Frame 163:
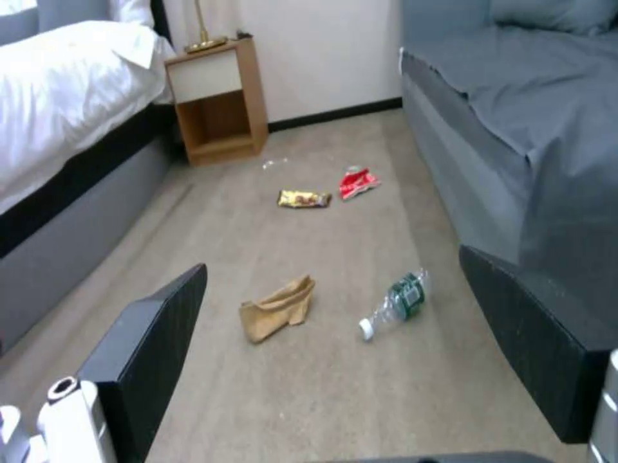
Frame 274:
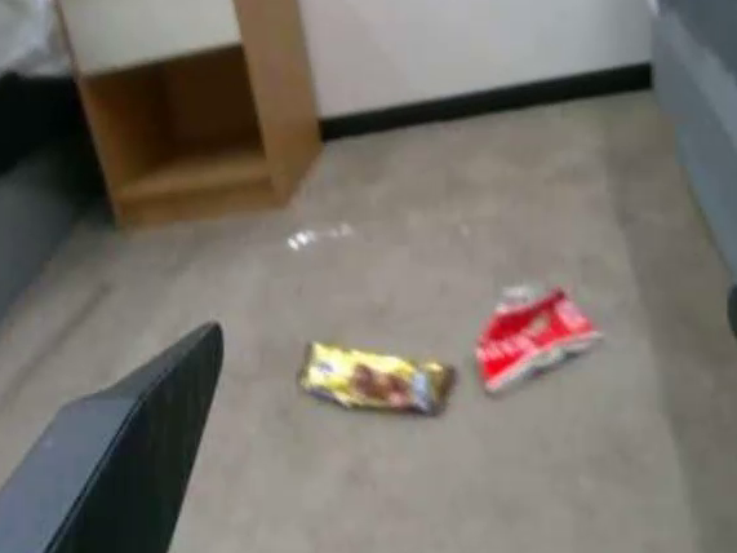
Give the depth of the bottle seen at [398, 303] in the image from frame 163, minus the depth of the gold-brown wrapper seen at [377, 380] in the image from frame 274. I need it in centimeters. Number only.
-14.8
